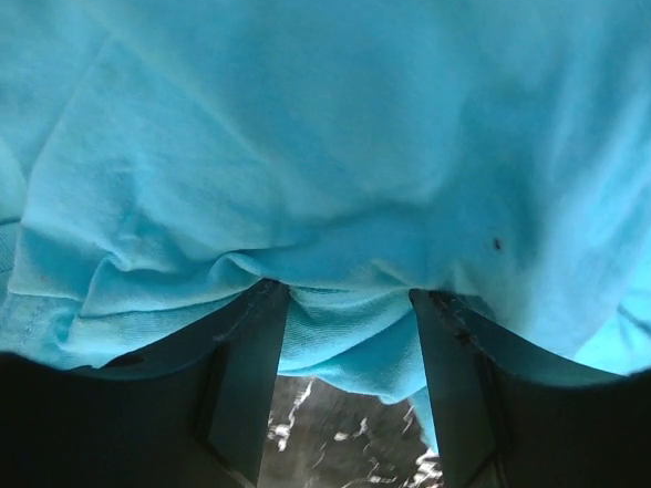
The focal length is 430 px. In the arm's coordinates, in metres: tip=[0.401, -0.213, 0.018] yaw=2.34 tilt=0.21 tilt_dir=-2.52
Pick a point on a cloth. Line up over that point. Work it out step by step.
Cloth: pixel (352, 131)
Where the gripper would land: (350, 282)
Offset right in the picture ≈ 0.000 m
Offset up in the picture ≈ 0.057 m
Picture right, in the arm's axes = (cos(yaw), sin(yaw)) = (cos(2.34), sin(2.34)) = (-0.696, 0.718)
Picture up, in the arm's axes = (-sin(yaw), cos(yaw)) = (-0.718, -0.696)
Move = offset right × picture right + offset up × picture up = 0.000 × (-0.696, 0.718) + 0.057 × (-0.718, -0.696) = (-0.041, -0.040) m
Goal = tip + move = (0.401, -0.213) + (-0.041, -0.040) = (0.360, -0.253) m
Length of the move = √((-0.041)² + (-0.040)²) = 0.057 m
Already lined up (within 0.02 m)? 0.057 ≥ 0.02, so no
